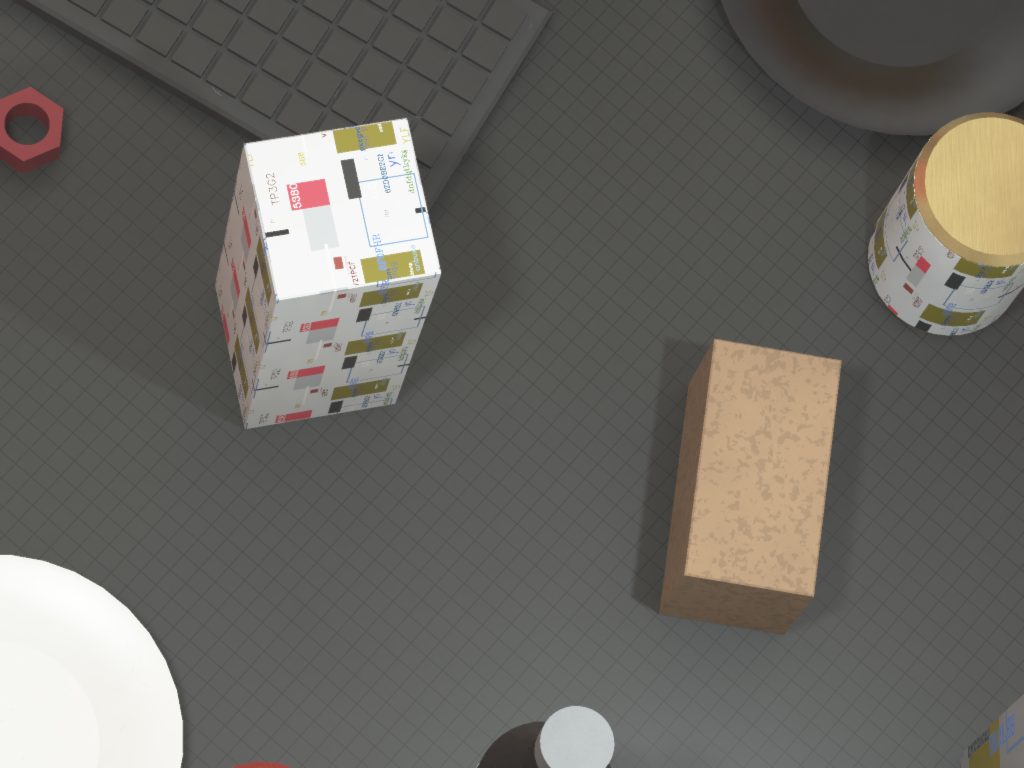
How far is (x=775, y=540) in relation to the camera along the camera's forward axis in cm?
195.5

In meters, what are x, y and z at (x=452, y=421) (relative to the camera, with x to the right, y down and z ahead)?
(-0.028, 0.017, 2.026)

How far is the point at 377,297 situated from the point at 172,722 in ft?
0.749

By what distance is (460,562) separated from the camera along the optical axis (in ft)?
6.584

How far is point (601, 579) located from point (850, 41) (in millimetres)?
296

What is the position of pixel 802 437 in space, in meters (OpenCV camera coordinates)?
(0.131, 0.024, 1.971)

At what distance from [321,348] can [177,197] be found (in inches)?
6.42

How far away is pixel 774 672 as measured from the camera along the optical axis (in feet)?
6.596

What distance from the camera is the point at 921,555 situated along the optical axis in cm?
203.6

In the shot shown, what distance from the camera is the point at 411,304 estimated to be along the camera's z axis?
1880mm

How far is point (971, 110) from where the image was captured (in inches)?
82.27

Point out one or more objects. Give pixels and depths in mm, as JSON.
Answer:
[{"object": "can", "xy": [955, 229], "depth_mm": 1968}]

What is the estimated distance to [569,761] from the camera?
1747 mm

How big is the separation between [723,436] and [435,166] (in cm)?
19.9

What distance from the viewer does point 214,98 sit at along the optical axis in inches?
80.45
